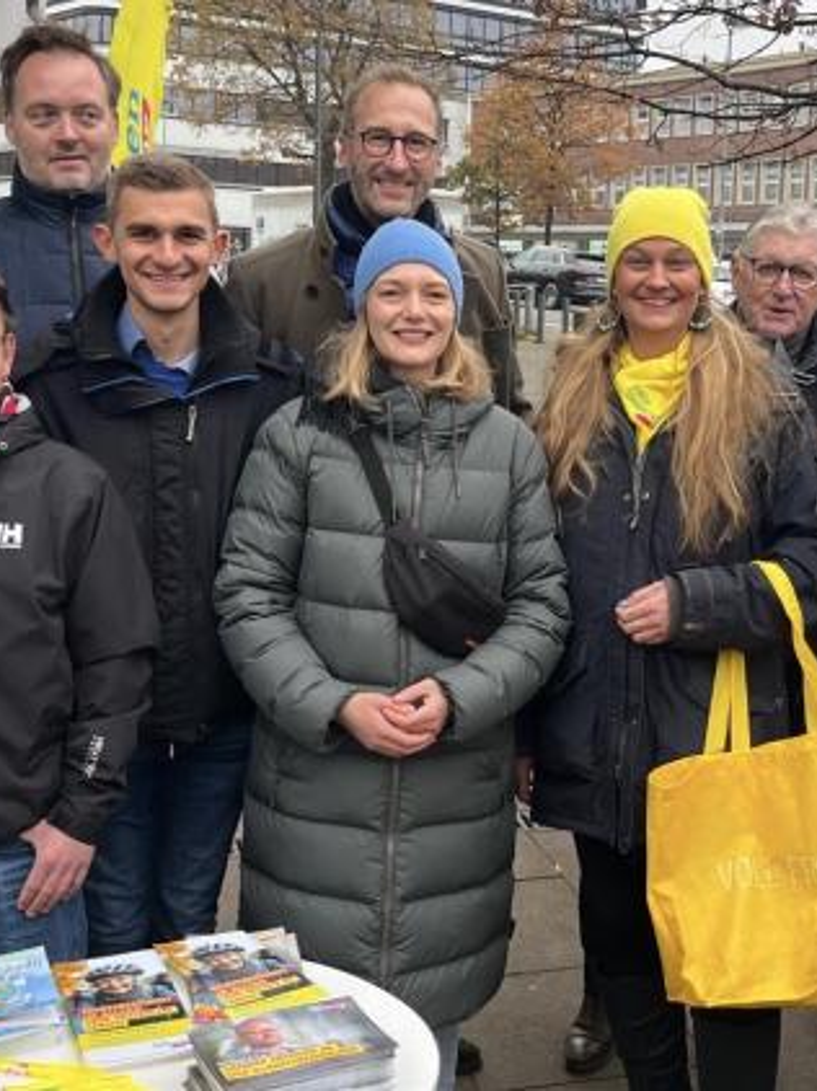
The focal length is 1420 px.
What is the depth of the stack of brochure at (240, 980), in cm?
214.5
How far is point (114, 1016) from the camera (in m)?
2.018
